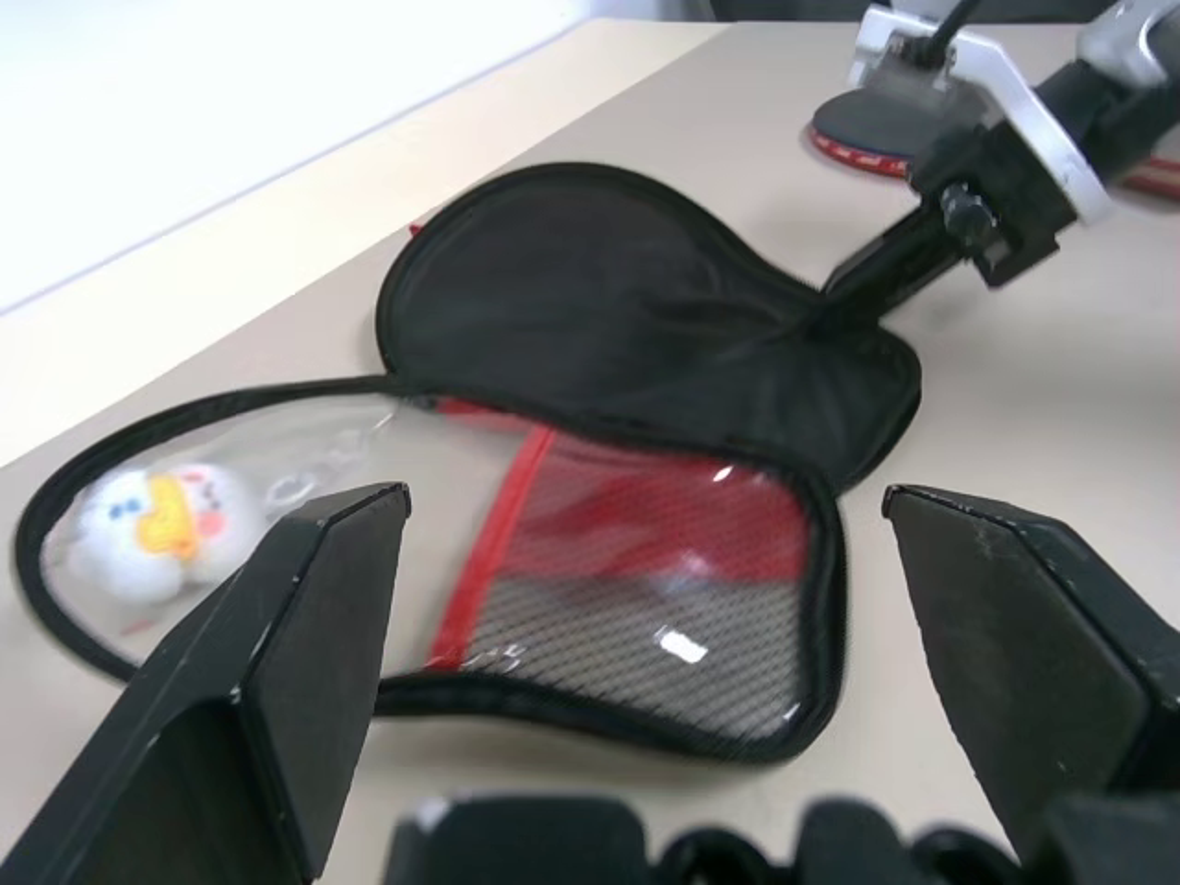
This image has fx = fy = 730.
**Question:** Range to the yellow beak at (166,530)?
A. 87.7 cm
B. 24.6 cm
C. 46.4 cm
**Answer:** B

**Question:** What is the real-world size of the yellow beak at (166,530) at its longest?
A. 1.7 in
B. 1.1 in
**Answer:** B

